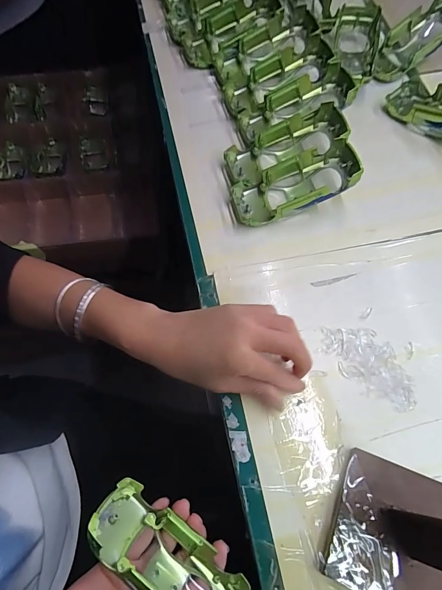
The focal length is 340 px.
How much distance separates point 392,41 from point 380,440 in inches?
20.03

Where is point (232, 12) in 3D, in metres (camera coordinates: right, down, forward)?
(0.013, -0.354, 0.513)

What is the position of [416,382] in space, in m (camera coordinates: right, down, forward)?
(0.180, 0.085, 0.310)

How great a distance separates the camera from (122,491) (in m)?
0.24

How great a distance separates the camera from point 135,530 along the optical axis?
0.755 feet

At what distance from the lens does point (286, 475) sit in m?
0.27

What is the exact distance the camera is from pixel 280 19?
486mm

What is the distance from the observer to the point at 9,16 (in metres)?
0.76

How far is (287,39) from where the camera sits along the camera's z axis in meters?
0.50

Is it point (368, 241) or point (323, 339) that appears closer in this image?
point (323, 339)

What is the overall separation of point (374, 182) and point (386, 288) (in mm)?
144

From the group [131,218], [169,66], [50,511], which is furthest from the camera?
[131,218]

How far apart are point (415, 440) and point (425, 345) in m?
0.09

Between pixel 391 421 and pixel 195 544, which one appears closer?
pixel 195 544

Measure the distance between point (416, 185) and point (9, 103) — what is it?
819 millimetres

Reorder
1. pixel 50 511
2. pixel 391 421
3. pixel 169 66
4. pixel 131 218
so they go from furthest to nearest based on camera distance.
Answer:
1. pixel 131 218
2. pixel 169 66
3. pixel 50 511
4. pixel 391 421

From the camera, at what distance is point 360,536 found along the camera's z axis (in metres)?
0.24

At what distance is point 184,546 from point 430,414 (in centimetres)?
24.2

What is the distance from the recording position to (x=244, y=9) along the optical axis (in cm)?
50.9

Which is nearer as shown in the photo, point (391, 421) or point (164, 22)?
point (391, 421)

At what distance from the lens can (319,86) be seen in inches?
17.77

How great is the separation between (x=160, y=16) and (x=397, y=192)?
41.3 cm

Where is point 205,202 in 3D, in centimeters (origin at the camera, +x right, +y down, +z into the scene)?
(-1.9, -9.7, 41.1)
